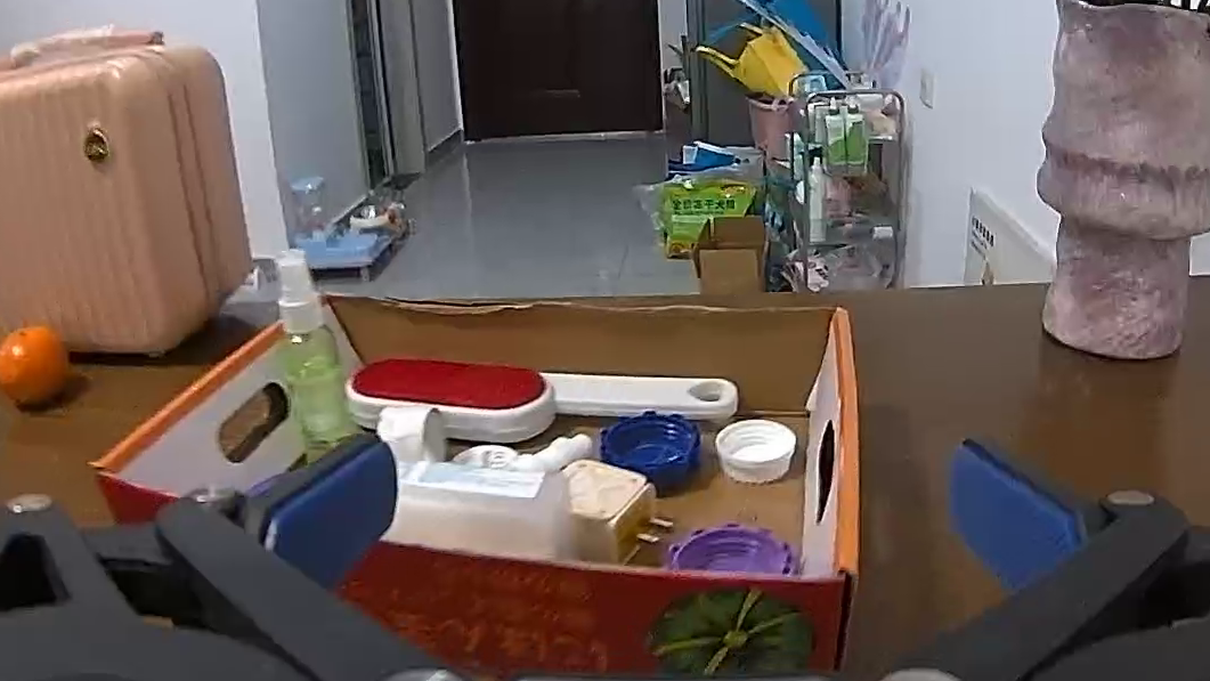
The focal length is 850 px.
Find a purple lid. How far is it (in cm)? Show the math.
Position in the image: (714, 550)
Opposite edges: (671, 545), (794, 552)
Size in the image = √((794 − 671)² + (552 − 545)²) = 123 px
True size ≈ 5.2 cm
Distance from the camera = focal length × true size ÷ size in the image = 850 × 5.2 ÷ 123 = 35.9 cm
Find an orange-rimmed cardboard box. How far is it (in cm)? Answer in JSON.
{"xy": [504, 617], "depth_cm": 27.8}
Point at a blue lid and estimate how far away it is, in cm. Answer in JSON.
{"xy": [650, 443], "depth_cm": 43.7}
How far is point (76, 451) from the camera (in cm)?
44.3
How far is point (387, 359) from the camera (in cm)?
50.0
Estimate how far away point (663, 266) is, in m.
2.870
